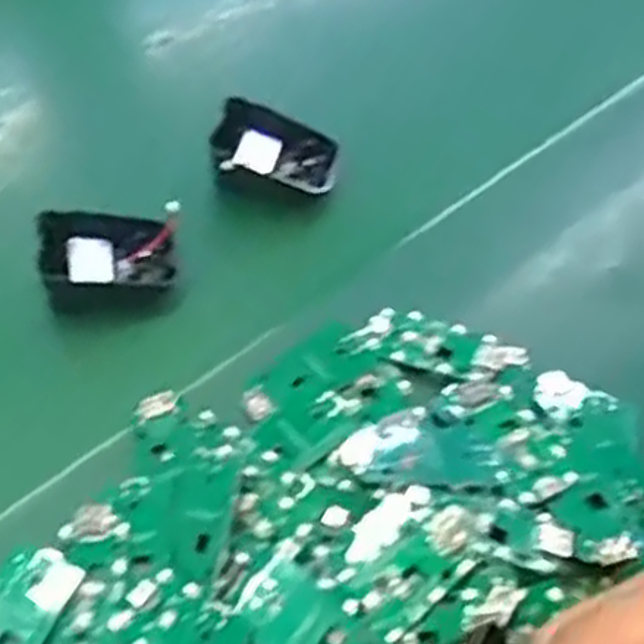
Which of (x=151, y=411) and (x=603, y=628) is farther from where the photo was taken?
(x=151, y=411)

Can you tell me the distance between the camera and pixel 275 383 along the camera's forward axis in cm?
46.8

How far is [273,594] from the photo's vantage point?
0.384 m

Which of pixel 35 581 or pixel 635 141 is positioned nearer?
pixel 35 581

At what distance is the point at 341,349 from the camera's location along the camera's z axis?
47.0 centimetres

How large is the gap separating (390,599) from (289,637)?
41 mm

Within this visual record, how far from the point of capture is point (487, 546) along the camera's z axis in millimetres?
398

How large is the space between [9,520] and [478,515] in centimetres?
20.1

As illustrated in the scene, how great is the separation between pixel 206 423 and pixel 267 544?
0.224 feet

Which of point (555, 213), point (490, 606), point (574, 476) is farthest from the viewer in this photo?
point (555, 213)

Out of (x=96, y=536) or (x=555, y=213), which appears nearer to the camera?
(x=96, y=536)

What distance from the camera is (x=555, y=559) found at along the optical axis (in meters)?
0.400

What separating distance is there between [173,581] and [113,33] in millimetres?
833

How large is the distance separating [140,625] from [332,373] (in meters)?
0.140

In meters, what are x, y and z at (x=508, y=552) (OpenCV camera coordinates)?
(0.072, 0.089, 0.398)

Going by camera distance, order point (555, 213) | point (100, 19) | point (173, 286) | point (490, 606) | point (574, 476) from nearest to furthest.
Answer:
point (490, 606) < point (574, 476) < point (173, 286) < point (555, 213) < point (100, 19)

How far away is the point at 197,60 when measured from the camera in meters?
1.218

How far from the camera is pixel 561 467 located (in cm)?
43.3

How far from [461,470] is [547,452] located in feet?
0.134

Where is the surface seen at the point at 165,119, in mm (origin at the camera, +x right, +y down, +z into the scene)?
(-202, -261, 1246)

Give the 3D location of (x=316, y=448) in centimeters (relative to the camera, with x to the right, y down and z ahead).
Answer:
(-0.3, 5.5, 43.7)

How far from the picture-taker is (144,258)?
1.646ft

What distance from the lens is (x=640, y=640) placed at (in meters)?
0.284
